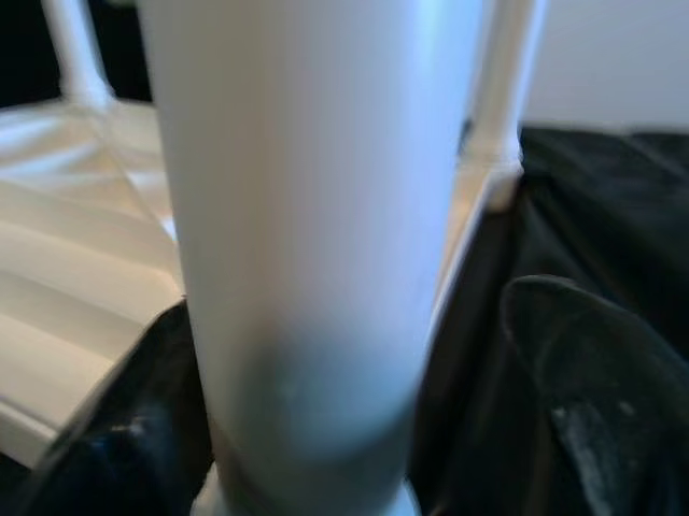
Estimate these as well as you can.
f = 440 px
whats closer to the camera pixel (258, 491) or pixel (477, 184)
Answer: pixel (258, 491)
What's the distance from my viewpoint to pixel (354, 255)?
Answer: 5.3 cm
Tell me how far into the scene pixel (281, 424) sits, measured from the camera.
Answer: 6.1 cm
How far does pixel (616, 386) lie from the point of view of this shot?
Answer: 6.3 cm
